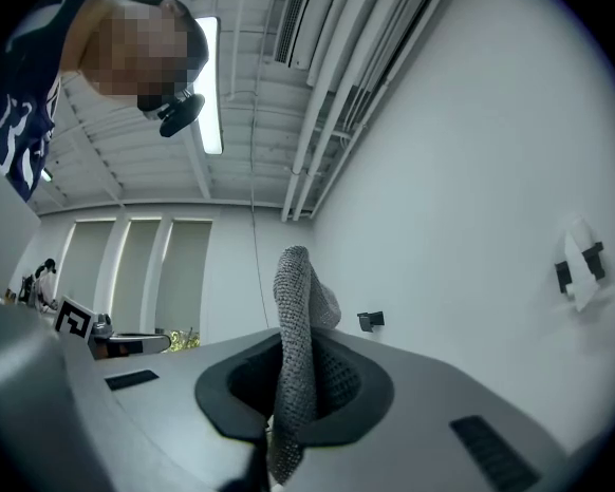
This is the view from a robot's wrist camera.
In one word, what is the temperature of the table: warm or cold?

Unknown

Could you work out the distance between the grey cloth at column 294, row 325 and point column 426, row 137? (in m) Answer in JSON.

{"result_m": 1.25}

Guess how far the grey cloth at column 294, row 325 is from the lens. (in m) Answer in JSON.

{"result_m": 0.09}

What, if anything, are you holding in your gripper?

A grey, textured piece of cloth appears to be held in the gripper.

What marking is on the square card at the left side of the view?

It has a black-and-white blocky pattern, like a printed visual marker.

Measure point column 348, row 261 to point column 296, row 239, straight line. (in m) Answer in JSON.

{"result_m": 1.21}

